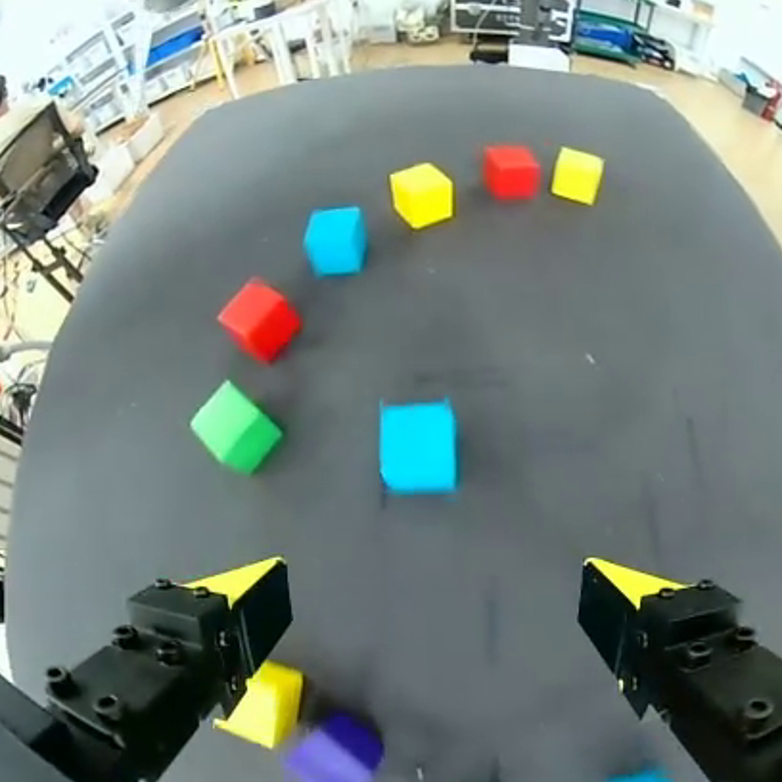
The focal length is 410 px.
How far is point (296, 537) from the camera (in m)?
0.179
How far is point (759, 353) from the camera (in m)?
0.214
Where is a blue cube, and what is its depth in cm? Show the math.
Position in the image: (416, 449)
Endpoints: (380, 446), (457, 446)
Span in pixels = 457 - 380 = 77 px
Real span ≈ 3.1 cm
Depth = focal length · real span / span in pixels = 410 · 3.1 / 77 = 16.5 cm
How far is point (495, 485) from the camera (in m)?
0.188
